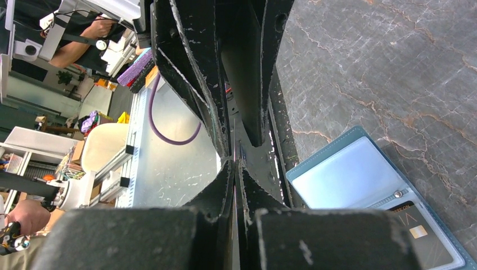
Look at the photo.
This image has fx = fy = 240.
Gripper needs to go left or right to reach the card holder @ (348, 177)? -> right
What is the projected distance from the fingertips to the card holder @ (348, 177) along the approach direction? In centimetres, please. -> 4.3 cm
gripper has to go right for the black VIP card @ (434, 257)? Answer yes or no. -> yes
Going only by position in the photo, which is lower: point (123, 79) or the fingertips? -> the fingertips
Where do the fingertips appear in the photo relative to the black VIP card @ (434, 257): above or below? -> above
